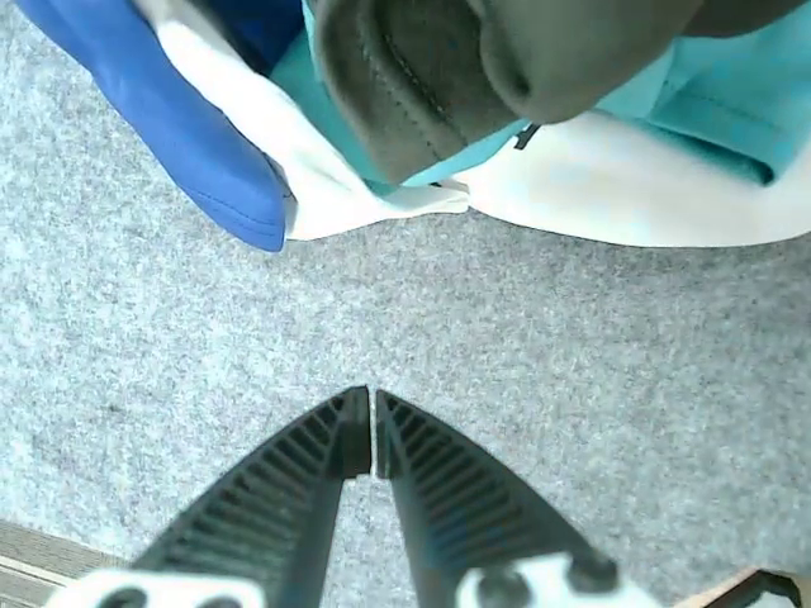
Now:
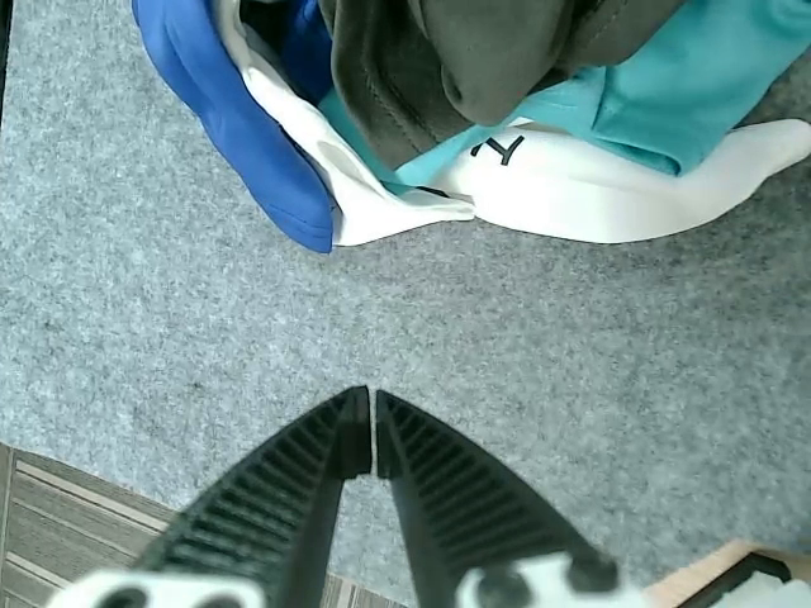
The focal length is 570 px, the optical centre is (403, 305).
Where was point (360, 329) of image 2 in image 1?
[322, 342]
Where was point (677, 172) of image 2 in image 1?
[766, 179]
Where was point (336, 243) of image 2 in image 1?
[288, 238]
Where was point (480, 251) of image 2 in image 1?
[473, 248]
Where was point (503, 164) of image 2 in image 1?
[518, 148]
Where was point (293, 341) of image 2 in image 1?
[236, 355]
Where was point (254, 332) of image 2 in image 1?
[183, 345]
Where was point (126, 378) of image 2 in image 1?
[17, 400]
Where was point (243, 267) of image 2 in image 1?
[164, 265]
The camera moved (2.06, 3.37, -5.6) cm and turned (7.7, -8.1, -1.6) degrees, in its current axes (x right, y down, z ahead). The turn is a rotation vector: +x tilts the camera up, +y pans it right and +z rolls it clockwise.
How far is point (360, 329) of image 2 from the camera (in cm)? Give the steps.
In image 1: (322, 342)
Lens distortion: small
Corrected for the turn = (322, 342) rotated by (-7.7, 8.1, 1.6) degrees = (400, 418)
Parallax in y = 418 − 329 = 89 px
Pixels from centre = 418 − 305 = 113 px
Depth = (focal length × move down − pixels from centre × move ahead) / parallax = (570 × 3.37 − 113 × (-5.6)) / 89 = (1920.9 − (-632.8)) / 89 = 2553.7 / 89 = 28.7 cm
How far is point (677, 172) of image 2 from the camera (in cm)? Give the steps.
In image 1: (766, 179)
Lens distortion: small
Corrected for the turn = (766, 179) rotated by (-7.7, 8.1, 1.6) degrees = (885, 260)
Parallax in x = 885 − 677 = 208 px
Pixels from centre = 885 − 403 = 482 px
Depth = (focal length × move right − pixels from centre × move ahead) / parallax = (570 × 2.06 − 482 × (-5.6)) / 208 = (1174.2 − (-2699.2)) / 208 = 3873.4 / 208 = 18.6 cm
